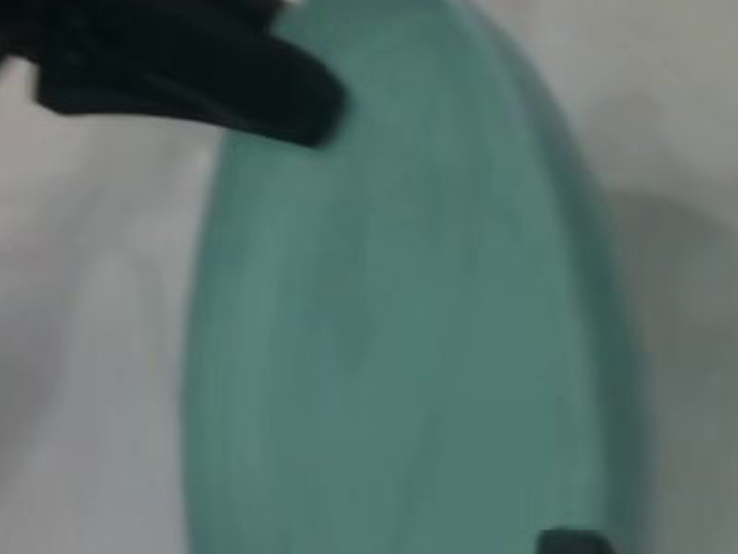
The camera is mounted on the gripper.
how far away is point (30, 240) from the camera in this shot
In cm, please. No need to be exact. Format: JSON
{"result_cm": 56}
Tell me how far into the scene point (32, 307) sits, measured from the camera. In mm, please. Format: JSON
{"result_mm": 542}
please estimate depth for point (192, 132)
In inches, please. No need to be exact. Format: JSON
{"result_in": 20}
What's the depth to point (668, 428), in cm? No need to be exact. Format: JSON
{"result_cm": 36}
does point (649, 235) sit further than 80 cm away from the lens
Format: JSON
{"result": false}
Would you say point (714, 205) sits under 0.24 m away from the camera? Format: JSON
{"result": false}
